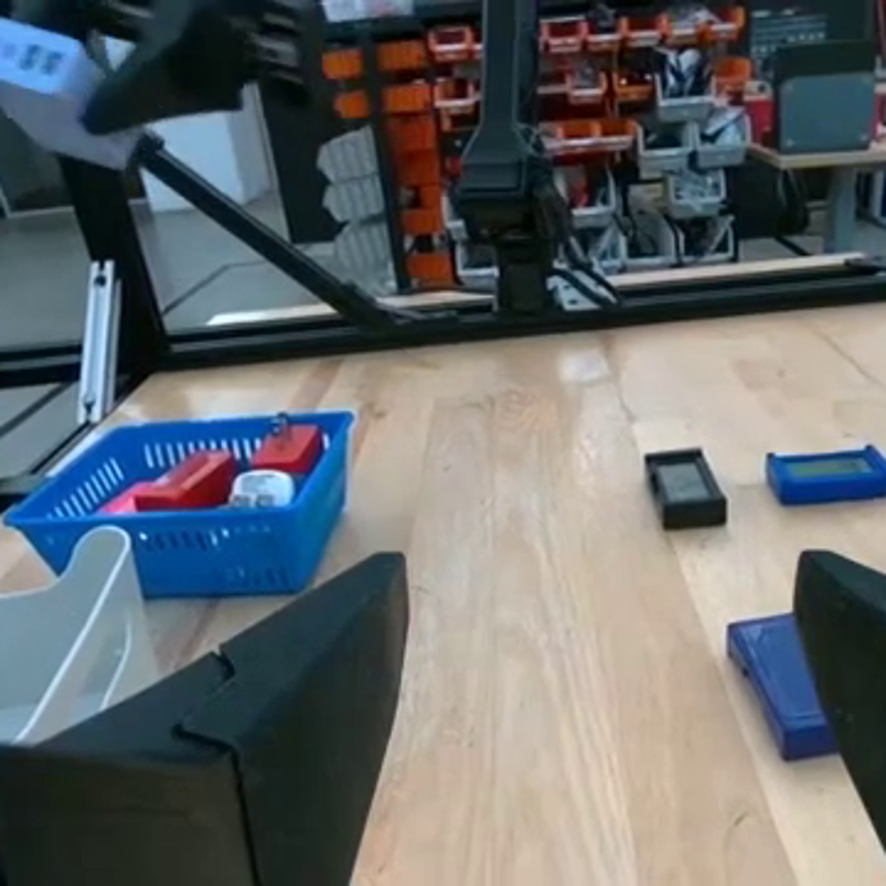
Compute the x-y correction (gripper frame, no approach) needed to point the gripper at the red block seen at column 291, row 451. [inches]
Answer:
5 inches left and 4 inches down.
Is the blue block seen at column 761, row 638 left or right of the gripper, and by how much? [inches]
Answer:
3 inches right.
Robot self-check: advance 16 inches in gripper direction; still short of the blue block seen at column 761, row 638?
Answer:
Nope.
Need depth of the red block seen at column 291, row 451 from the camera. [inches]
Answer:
17 inches.
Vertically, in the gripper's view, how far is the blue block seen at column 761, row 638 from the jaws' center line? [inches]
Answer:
5 inches down.
